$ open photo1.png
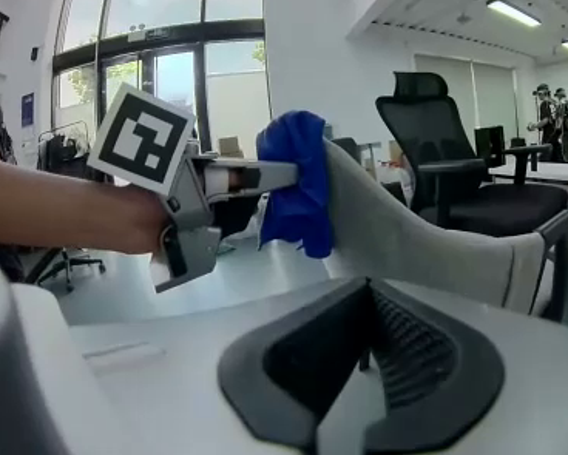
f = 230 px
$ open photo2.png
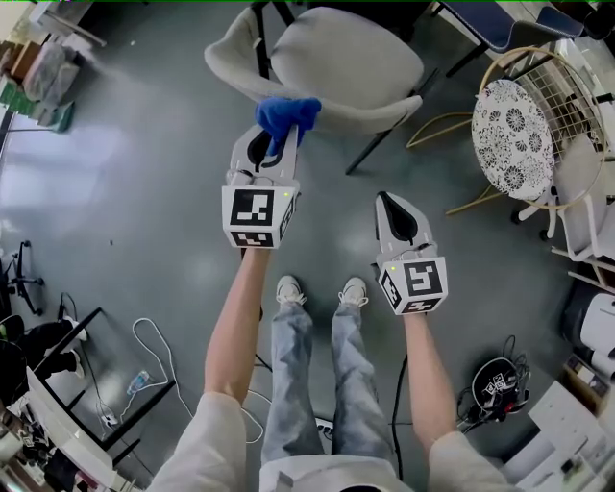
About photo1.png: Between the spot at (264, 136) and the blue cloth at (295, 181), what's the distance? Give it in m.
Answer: 0.07
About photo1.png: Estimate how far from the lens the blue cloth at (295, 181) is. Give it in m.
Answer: 0.25
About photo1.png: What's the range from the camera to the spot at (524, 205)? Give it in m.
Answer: 0.52
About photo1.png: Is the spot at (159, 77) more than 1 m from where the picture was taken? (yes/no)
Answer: yes
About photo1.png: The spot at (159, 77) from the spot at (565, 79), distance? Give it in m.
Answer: 7.60
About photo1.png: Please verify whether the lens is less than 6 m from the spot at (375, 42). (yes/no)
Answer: yes
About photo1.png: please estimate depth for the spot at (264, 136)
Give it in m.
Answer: 0.27
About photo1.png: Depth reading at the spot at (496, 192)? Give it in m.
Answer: 0.72
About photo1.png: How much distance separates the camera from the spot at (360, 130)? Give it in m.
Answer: 3.00
